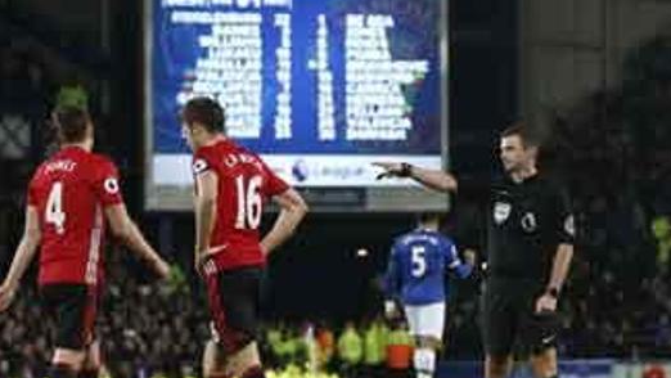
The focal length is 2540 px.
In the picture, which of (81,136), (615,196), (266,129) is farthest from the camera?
(615,196)

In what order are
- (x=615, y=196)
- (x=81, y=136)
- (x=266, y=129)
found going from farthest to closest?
(x=615, y=196), (x=266, y=129), (x=81, y=136)

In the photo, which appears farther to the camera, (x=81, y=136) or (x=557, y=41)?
(x=557, y=41)

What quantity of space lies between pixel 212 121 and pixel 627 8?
4745 centimetres

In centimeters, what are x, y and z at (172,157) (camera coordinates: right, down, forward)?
(-307, -59, 4792)

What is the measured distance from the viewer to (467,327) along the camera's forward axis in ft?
173

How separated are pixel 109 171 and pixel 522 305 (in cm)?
334

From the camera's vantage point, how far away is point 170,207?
4778 centimetres

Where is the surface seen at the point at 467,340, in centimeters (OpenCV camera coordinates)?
(273, 313, 5257)

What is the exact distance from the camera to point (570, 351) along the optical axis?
2042 inches

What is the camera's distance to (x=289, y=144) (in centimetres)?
4857

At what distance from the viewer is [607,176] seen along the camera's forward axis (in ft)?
187

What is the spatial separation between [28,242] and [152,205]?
3180cm

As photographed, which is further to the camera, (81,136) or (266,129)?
(266,129)

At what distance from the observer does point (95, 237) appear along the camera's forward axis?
15626 mm

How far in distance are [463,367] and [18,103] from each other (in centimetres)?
1015

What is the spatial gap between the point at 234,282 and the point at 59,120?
1.67 meters

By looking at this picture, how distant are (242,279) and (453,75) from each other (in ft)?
140

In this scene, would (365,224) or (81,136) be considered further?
(365,224)

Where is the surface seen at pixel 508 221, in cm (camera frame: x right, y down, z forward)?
(119, 23, 1750)

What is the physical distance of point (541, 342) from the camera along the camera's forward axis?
56.8 ft

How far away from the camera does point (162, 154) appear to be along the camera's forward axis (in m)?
47.9

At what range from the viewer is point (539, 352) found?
1742 centimetres
